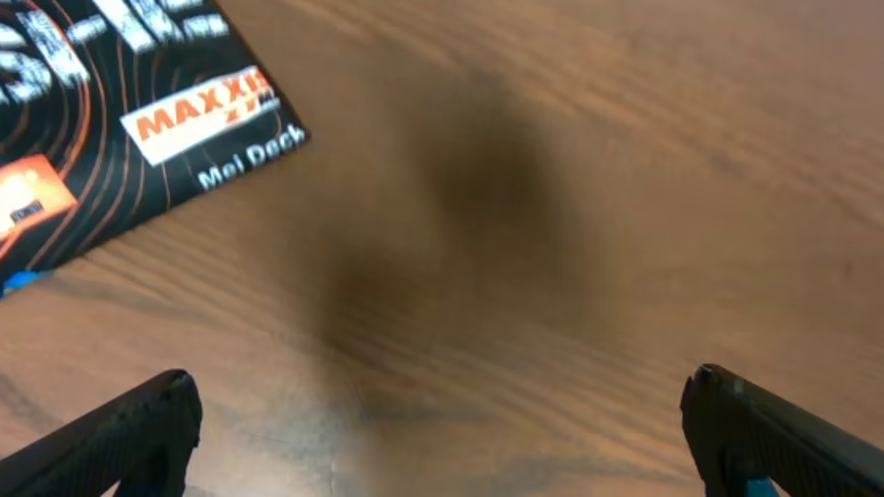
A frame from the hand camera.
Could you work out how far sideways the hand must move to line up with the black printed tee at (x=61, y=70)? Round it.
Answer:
18 centimeters left.
